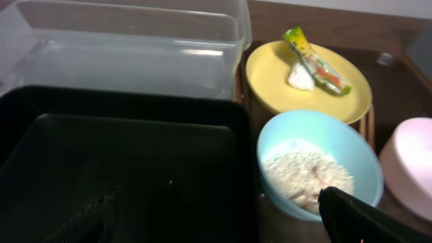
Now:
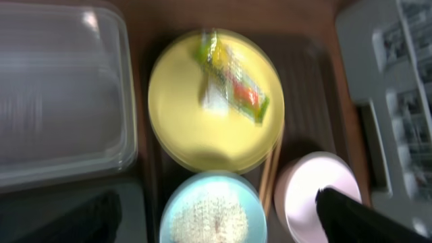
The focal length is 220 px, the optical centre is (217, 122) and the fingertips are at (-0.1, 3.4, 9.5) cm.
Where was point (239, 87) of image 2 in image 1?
[322, 68]
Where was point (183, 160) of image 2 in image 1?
[274, 107]
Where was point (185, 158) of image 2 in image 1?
[277, 107]
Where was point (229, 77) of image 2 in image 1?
[311, 60]
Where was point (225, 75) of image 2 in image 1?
[308, 59]
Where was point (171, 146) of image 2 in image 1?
[264, 98]
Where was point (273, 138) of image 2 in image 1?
[363, 108]
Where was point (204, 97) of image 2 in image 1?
[291, 74]
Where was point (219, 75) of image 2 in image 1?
[303, 57]
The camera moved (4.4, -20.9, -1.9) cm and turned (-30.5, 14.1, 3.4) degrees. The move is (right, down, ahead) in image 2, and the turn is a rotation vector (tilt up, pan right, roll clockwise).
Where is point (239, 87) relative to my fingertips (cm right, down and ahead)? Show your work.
In image 1: (322, 68)
Lens distortion: small
With the camera's turn undone = (322, 68) rotated by (30.5, -14.1, -3.4) degrees = (276, -85)
Parallax in y = -85 - 87 = -172 px
Pixels from centre = -85 - 122 = -207 px
Depth = (focal length × move down - pixels from centre × move ahead) / parallax = (220 × (-20.9) - (-207) × (-1.9)) / (-172) = (-4598 - 393.3) / (-172) = -4991.3 / (-172) = 29.0 cm
Right of the camera = (x - centre x) × depth / focal length = (239 - 217) × 29.0 / 220 = 2.9 cm
Down from the camera = (y - centre y) × depth / focal length = (87 - 122) × 29.0 / 220 = -4.6 cm
Offset = (right, down, depth) - fingertips = (2.9, -4.6, 29.0) - (-0.1, 3.4, 9.5) = (3.0, -8.0, 19.5) cm
Would closing now pinch that exact spot? no
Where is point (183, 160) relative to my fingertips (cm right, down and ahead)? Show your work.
In image 1: (274, 107)
Lens distortion: small
With the camera's turn undone = (274, 107) rotated by (30.5, -14.1, -3.4) degrees = (218, -29)
Parallax in y = -29 - 160 = -189 px
Pixels from centre = -29 - 122 = -151 px
Depth = (focal length × move down - pixels from centre × move ahead) / parallax = (220 × (-20.9) - (-151) × (-1.9)) / (-189) = (-4598 - 286.9) / (-189) = -4884.9 / (-189) = 25.8 cm
Right of the camera = (x - centre x) × depth / focal length = (183 - 217) × 25.8 / 220 = -4.0 cm
Down from the camera = (y - centre y) × depth / focal length = (160 - 122) × 25.8 / 220 = 4.5 cm
Offset = (right, down, depth) - fingertips = (-4.0, 4.5, 25.8) - (-0.1, 3.4, 9.5) = (-3.9, 1.1, 16.3) cm
Would closing now pinch that exact spot? no
